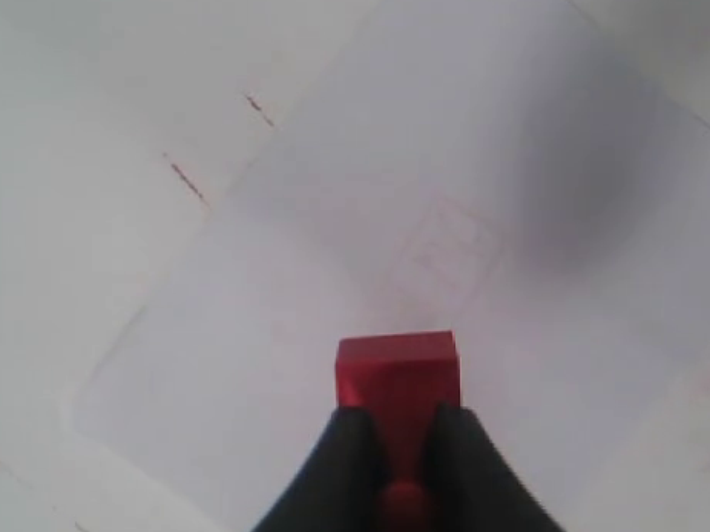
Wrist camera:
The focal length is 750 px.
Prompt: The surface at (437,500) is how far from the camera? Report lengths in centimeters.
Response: 10.3 centimeters.

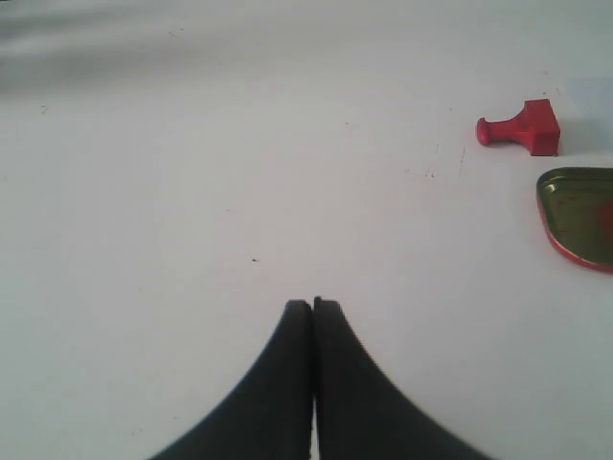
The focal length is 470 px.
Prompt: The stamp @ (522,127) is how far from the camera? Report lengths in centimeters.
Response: 34.6 centimeters.

